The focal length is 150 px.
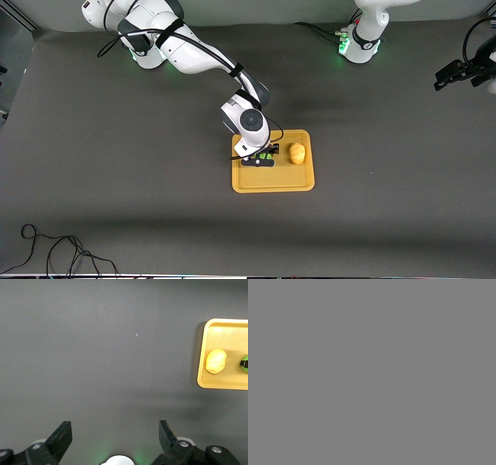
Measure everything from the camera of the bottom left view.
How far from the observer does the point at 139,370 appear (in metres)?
0.613

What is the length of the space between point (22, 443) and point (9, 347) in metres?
0.438

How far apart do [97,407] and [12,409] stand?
0.384 meters

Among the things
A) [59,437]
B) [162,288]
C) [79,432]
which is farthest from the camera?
[79,432]

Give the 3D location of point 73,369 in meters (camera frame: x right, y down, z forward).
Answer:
(-0.212, -0.019, 0.620)

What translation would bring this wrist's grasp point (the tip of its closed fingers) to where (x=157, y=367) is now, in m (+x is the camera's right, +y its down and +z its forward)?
(0.143, -0.089, 0.444)

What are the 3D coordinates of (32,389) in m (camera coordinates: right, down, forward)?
(-0.398, 0.069, 0.641)

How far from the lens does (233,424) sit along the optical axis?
644 millimetres

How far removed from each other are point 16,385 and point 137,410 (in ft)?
1.742

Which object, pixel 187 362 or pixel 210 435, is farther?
pixel 210 435

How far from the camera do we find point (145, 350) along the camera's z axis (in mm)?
598

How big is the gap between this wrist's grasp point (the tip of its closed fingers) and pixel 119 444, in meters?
0.575

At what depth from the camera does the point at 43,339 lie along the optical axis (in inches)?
23.68

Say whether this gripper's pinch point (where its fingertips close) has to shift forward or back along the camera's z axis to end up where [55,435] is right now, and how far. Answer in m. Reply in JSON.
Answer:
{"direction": "back", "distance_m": 0.043}

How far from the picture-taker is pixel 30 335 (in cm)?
60.0

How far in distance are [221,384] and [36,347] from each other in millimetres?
760

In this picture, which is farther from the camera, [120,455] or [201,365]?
[120,455]

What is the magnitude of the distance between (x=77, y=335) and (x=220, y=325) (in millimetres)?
546

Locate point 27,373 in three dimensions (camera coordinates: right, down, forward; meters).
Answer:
(-0.413, -0.001, 0.629)

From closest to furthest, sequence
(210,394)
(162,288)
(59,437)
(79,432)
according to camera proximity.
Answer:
(59,437), (162,288), (210,394), (79,432)

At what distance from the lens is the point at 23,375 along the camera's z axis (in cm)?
63.1

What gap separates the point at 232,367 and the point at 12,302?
0.902m

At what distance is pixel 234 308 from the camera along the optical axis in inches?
22.05

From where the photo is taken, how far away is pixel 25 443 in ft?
2.263

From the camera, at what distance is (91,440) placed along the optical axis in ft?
2.225

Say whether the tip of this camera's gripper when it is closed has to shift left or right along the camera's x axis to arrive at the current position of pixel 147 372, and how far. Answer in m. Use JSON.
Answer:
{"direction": "right", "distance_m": 0.101}

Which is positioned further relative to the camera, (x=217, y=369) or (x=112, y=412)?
(x=112, y=412)
